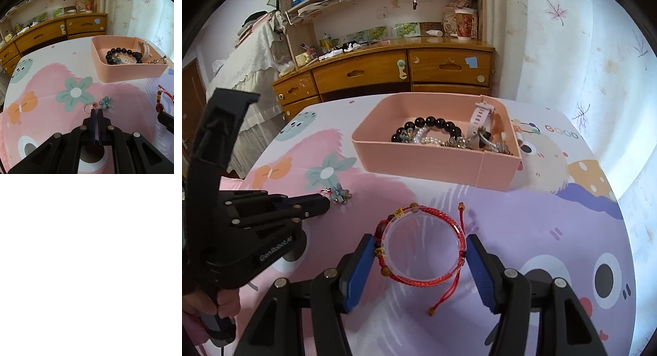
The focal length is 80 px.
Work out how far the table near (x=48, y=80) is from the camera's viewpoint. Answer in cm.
17 cm

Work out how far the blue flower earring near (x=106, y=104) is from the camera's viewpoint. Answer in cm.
13 cm

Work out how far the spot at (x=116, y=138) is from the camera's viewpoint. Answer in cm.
6 cm

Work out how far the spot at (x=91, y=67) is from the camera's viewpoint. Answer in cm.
18 cm

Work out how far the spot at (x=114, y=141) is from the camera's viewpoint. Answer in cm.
6 cm

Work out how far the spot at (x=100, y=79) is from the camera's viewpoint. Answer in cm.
16 cm

